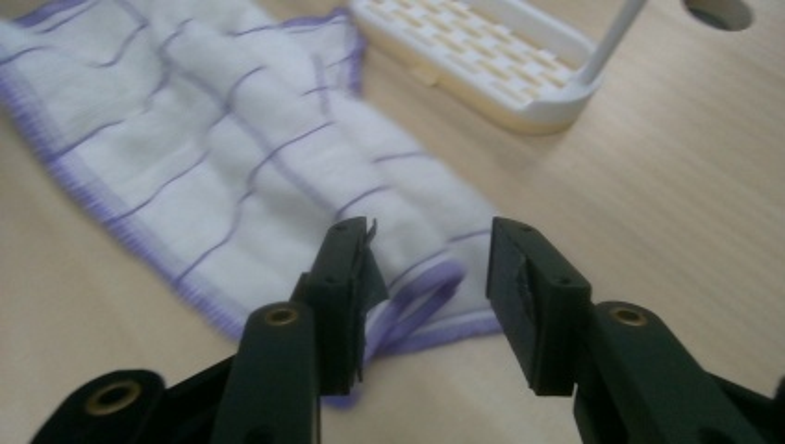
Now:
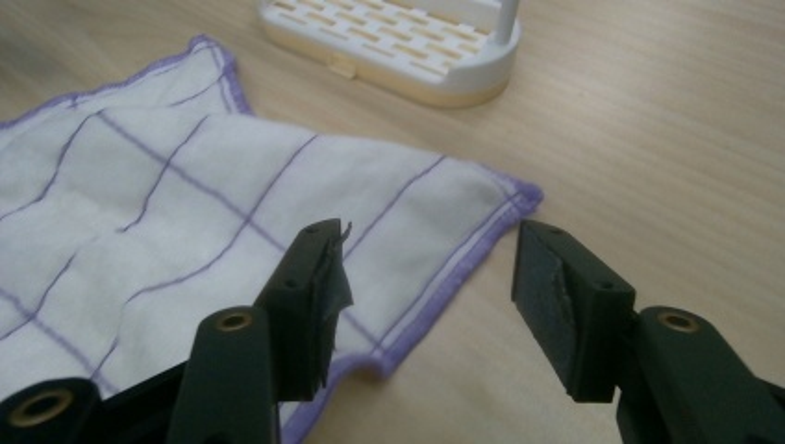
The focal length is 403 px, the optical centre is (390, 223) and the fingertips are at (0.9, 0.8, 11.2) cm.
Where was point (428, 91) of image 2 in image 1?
[505, 114]
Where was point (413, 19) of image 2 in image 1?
[497, 36]
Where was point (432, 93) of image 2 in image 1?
[509, 117]
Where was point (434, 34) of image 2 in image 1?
[516, 56]
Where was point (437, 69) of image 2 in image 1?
[517, 94]
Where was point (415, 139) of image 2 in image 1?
[485, 158]
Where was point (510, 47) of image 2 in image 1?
[591, 88]
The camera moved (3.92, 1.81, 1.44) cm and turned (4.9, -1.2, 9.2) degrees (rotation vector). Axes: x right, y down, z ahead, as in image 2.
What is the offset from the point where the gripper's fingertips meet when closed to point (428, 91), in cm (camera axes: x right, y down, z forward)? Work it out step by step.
Match in image 1: (505, 114)
Lens distortion: small
Corrected for the turn = (505, 114) rotated by (-4.9, 1.2, -9.2) degrees = (496, 132)
Disparity in x = 496 - 428 = 68 px
Pixels from centre = 496 - 390 = 106 px
Depth = (focal length * move right - pixels from centre * move ahead) / disparity = (403 * 3.92 - 106 * 1.44) / 68 = (1579.76 - 152.64) / 68 = 1427.12 / 68 = 21.0 cm
Right of the camera = (x - centre x) * depth / focal length = (428 - 390) * 21.0 / 403 = 2.0 cm
Down from the camera = (y - centre y) * depth / focal length = (91 - 223) * 21.0 / 403 = -6.9 cm
From the fingertips = (right, down, depth) - fingertips = (2.0, -6.9, 21.0) - (0.9, 0.8, 11.2) = (1.1, -7.7, 9.8) cm
Is that point where the fingertips would close? no
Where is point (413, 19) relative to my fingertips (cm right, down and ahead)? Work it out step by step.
Match in image 1: (497, 36)
Lens distortion: small
Corrected for the turn = (497, 36) rotated by (-4.9, 1.2, -9.2) degrees = (474, 61)
Disparity in x = 474 - 413 = 61 px
Pixels from centre = 474 - 390 = 84 px
Depth = (focal length * move right - pixels from centre * move ahead) / disparity = (403 * 3.92 - 84 * 1.44) / 61 = (1579.76 - 120.96) / 61 = 1458.8 / 61 = 23.9 cm
Right of the camera = (x - centre x) * depth / focal length = (413 - 390) * 23.9 / 403 = 1.4 cm
Down from the camera = (y - centre y) * depth / focal length = (19 - 223) * 23.9 / 403 = -12.1 cm
From the fingertips = (right, down, depth) - fingertips = (1.4, -12.1, 23.9) - (0.9, 0.8, 11.2) = (0.5, -12.9, 12.7) cm
Is that point where the fingertips would close? no
